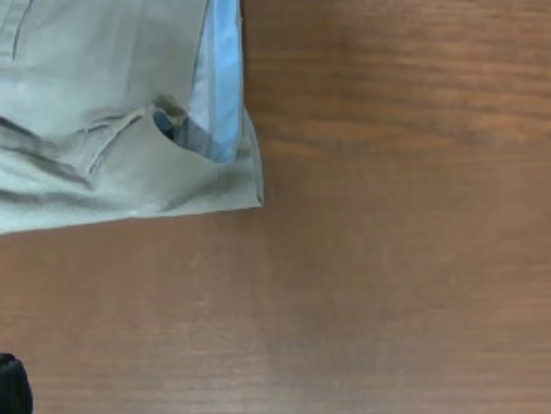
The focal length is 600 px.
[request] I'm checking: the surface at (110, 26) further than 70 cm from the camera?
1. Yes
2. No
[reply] 2
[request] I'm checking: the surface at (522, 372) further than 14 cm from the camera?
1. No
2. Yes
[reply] 2
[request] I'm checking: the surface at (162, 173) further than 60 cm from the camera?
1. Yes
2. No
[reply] 2
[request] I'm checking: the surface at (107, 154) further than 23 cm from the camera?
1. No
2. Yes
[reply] 2
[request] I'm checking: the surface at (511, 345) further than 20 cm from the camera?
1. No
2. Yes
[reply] 2
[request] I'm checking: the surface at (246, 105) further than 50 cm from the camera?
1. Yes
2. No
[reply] 2
